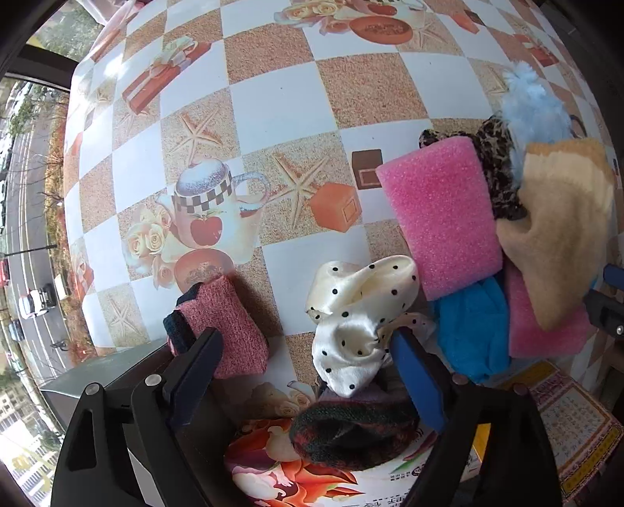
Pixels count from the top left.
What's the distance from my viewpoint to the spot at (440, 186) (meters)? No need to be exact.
0.09 meters

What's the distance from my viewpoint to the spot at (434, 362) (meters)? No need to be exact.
0.08 meters

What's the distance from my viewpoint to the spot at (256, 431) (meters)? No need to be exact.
0.16 meters

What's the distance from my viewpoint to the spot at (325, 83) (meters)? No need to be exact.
0.13 meters

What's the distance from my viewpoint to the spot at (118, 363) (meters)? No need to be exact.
0.13 meters

